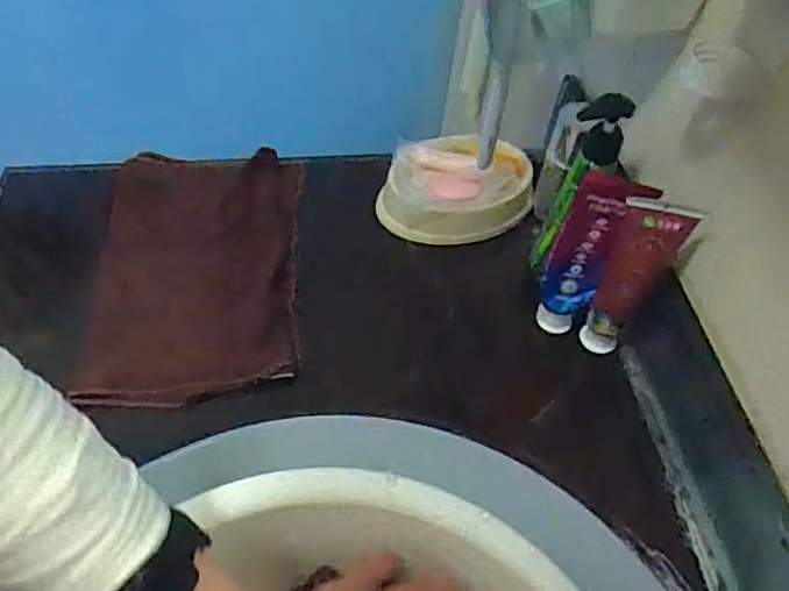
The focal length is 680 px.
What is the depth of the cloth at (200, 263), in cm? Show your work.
Opposite edges: (168, 157), (168, 408)
Physical size ≈ 22.1 cm
Apparent size = 408 − 157 = 251 px
Depth = focal length × physical size ÷ apparent size = 680 × 22.1 ÷ 251 = 59.9 cm
